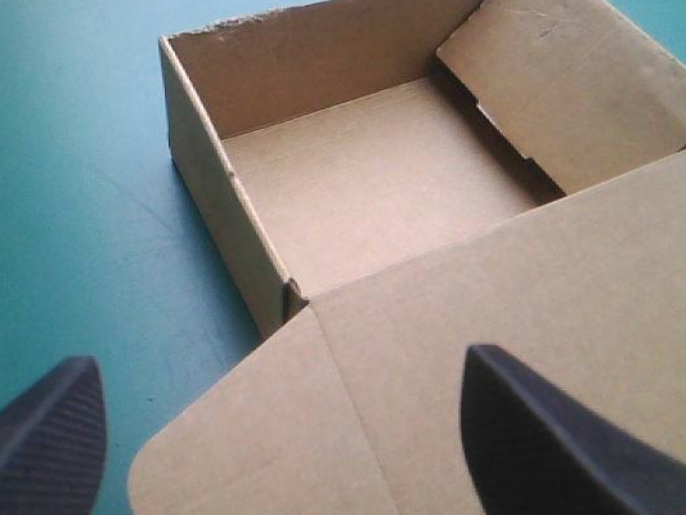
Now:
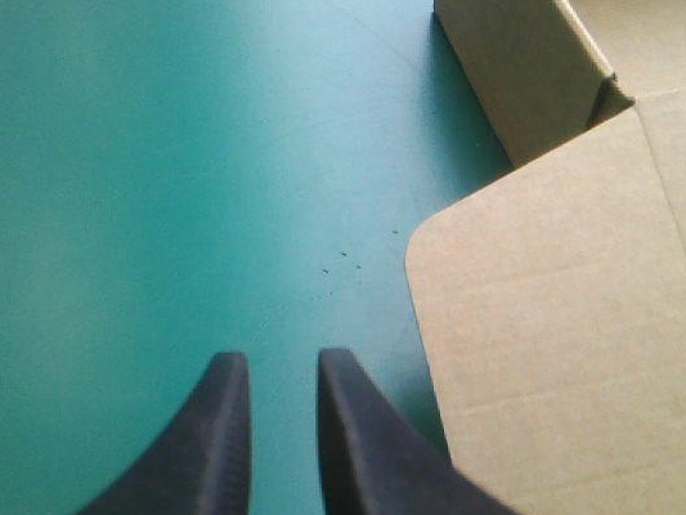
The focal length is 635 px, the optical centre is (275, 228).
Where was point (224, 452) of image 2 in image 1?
on the gripper
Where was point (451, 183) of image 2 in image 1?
[199, 336]
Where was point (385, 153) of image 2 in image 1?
[139, 313]
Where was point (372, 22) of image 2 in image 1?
[118, 174]
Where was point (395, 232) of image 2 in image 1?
[153, 395]
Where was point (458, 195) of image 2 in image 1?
[207, 346]
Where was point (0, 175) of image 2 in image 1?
out of view
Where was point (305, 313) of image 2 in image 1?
hidden
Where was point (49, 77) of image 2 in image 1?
out of view
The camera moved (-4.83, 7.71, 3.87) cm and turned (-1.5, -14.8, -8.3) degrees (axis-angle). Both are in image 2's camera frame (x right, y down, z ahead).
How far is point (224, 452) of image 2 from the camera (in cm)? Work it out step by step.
In image 1: it moves with the camera, so can't triangulate
Depth by eye ≈ 8.4 cm
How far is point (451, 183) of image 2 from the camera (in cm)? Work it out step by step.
In image 1: (199, 336)
Lens distortion: small
Without the rotation = (199, 336) rotated by (1.5, 14.8, 8.3) degrees = (350, 319)
Parallax in y = 319 - 183 = 136 px
Pixels from centre = 319 - 228 = 91 px
Depth = (focal length · move down - pixels from centre · move ahead) / parallax = (635 · 7.71 - 91 · 3.87) / 136 = (4895.85 - 352.17) / 136 = 4543.68 / 136 = 33.4 cm
